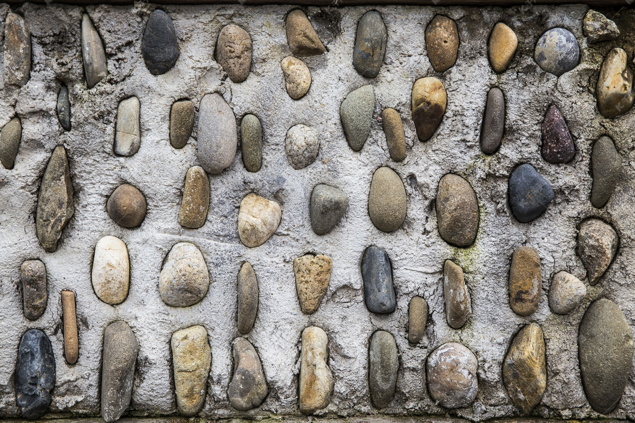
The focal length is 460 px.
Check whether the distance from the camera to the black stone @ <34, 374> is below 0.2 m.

no

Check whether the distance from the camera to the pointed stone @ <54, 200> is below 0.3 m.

no

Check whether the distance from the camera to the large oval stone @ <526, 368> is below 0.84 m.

yes

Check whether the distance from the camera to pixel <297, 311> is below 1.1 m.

yes

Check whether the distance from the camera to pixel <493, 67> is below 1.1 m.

yes

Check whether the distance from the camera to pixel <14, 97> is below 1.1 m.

yes

